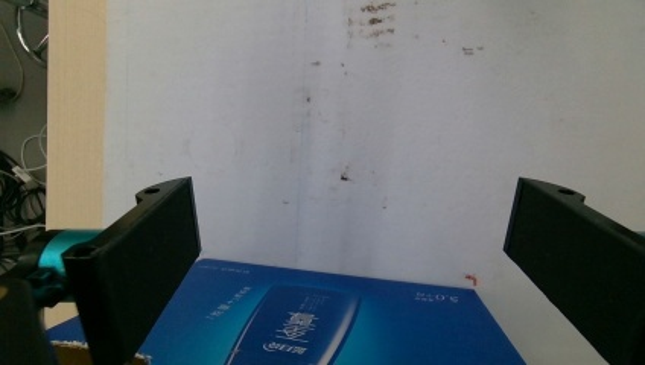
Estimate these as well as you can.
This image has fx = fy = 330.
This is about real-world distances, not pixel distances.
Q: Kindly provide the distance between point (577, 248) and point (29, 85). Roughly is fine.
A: 151 cm.
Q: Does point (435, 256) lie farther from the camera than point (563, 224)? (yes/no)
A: Yes.
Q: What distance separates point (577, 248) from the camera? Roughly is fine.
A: 7 cm.
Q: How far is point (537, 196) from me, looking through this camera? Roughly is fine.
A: 9 cm.
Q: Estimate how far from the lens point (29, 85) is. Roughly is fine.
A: 110 cm.
